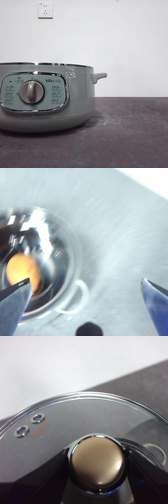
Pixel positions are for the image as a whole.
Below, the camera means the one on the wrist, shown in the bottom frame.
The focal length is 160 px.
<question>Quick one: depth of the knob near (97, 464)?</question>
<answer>0.110 metres.</answer>
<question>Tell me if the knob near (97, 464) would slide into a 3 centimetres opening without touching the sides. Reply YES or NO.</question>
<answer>NO.</answer>
